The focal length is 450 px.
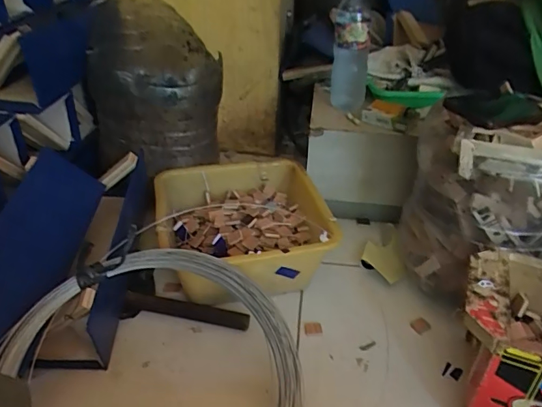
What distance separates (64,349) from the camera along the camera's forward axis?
2.028ft

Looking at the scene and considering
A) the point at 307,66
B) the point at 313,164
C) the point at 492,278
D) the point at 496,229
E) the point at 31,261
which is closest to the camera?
the point at 492,278

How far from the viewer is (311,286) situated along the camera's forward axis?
75.0cm

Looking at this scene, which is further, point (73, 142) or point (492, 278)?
point (73, 142)

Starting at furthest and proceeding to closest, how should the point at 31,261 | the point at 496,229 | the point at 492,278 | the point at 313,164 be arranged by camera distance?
the point at 313,164 > the point at 31,261 > the point at 496,229 > the point at 492,278

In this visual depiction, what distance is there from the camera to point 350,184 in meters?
0.855

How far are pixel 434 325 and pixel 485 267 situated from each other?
6.84 inches

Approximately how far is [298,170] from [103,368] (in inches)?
18.12

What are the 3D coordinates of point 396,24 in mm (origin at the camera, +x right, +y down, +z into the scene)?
(312, -445, 1109)

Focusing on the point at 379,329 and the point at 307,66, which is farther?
the point at 307,66

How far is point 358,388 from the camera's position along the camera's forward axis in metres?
0.601

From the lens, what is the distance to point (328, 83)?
3.059ft

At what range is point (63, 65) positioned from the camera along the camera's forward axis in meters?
0.857

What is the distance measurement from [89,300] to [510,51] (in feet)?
2.767

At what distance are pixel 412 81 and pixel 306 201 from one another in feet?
1.100

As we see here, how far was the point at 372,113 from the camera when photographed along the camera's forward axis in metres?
0.819

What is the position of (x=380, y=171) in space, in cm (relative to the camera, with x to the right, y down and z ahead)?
(20.5, -5.9, 83.2)

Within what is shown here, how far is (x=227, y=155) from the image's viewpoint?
1.099 metres

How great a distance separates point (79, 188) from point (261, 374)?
415mm

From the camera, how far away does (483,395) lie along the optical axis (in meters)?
0.493

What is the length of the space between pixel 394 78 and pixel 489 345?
0.608 m

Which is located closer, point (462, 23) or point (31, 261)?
point (31, 261)

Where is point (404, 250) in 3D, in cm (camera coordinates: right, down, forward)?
(22.7, 8.0, 75.9)
